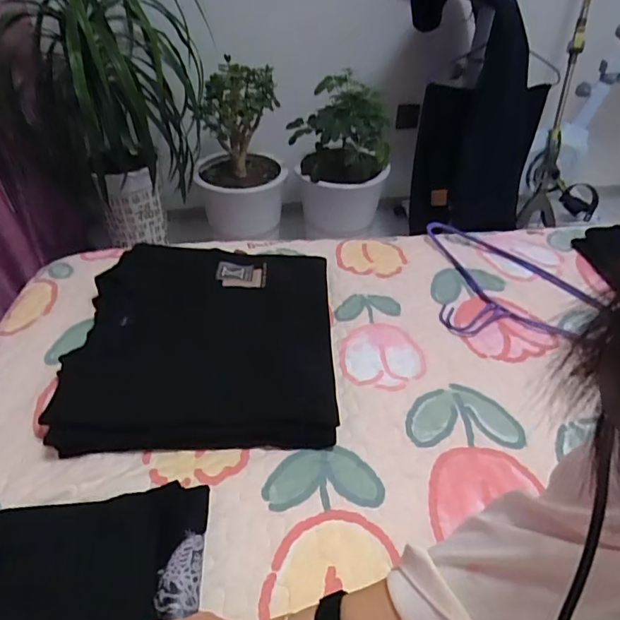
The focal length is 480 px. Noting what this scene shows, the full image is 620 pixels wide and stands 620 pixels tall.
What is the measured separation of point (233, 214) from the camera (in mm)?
1591

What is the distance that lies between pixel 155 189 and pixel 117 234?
18.6 cm

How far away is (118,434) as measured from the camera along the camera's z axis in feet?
1.74

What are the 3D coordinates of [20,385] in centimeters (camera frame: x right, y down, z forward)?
(-36.7, 9.6, 60.7)

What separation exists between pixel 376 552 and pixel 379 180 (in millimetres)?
1396

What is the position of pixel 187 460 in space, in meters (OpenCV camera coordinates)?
(-0.138, 0.170, 0.540)

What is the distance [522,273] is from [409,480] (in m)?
0.47

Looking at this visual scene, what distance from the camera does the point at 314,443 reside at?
552 mm

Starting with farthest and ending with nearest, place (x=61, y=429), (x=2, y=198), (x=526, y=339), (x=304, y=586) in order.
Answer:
(x=2, y=198) → (x=526, y=339) → (x=61, y=429) → (x=304, y=586)

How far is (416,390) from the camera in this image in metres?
0.63

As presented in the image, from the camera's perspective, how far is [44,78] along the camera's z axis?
50.33 inches

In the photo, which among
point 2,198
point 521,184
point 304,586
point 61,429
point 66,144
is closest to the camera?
point 304,586

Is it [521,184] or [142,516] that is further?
[521,184]

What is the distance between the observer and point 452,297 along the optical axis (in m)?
0.77

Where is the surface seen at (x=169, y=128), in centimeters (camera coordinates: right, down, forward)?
(-38.1, -49.3, 130.3)

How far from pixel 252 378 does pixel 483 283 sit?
1.482ft

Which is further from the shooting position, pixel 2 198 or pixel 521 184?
pixel 521 184

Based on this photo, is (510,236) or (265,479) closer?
(265,479)

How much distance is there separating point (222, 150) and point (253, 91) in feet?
0.64

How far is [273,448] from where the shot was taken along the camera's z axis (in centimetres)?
55.3

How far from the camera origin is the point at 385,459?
0.56 meters

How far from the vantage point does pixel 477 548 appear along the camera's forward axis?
1.020ft

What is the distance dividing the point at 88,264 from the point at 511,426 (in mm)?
689
